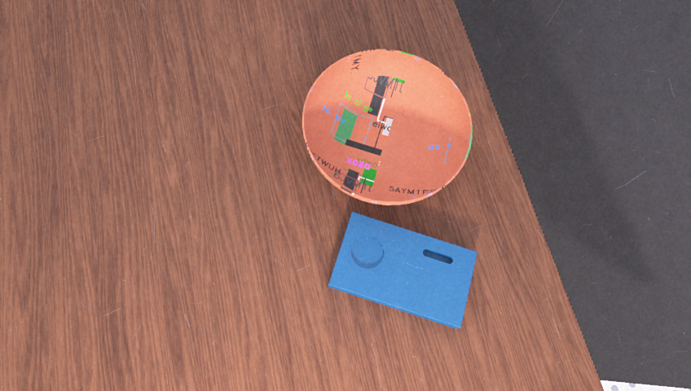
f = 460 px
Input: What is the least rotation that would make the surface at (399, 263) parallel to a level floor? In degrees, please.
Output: approx. 0 degrees
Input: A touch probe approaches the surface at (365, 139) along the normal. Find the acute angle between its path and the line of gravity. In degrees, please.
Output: approx. 0 degrees
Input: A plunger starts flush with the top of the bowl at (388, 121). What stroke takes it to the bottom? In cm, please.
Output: approx. 6.8 cm
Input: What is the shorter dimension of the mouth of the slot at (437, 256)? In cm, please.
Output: approx. 1.0 cm
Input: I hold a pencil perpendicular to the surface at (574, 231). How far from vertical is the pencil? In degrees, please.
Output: approx. 90 degrees
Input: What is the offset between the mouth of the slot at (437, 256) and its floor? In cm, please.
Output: approx. 1.2 cm
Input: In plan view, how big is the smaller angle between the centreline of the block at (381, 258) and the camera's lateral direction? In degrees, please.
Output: approx. 17 degrees
